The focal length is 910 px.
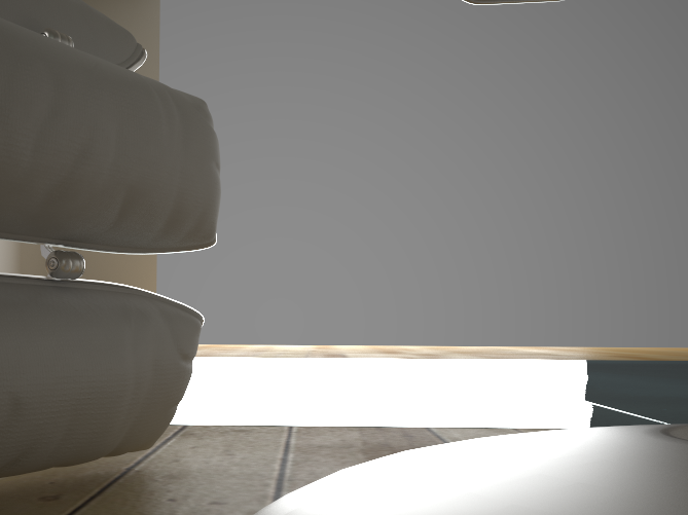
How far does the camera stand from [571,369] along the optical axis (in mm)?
2629

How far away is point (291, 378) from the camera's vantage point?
6.61 feet

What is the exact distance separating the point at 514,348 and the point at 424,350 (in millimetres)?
714

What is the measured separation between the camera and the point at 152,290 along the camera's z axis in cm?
605

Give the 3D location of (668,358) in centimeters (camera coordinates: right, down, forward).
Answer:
(132, 41, 380)

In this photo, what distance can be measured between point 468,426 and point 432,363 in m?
1.96

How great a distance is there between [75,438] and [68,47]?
0.25 meters

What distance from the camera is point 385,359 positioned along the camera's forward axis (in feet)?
11.1

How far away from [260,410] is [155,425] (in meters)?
0.55

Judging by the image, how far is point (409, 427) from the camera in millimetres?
1045

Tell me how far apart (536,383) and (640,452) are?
1576 mm

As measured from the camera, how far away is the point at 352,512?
350 mm

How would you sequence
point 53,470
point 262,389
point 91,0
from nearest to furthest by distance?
point 53,470 < point 262,389 < point 91,0

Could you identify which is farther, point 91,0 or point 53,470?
point 91,0

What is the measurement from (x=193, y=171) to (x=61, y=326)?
0.16 metres

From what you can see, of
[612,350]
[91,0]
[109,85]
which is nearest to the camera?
[109,85]

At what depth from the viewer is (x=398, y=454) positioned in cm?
47

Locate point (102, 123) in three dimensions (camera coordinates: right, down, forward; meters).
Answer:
(-0.15, -0.08, 0.56)

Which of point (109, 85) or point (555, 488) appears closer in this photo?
point (555, 488)

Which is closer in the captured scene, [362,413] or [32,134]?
[32,134]

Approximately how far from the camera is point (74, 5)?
2.33ft

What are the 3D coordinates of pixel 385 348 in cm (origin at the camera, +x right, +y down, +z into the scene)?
(23, 52, 515)

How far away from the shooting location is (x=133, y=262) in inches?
239
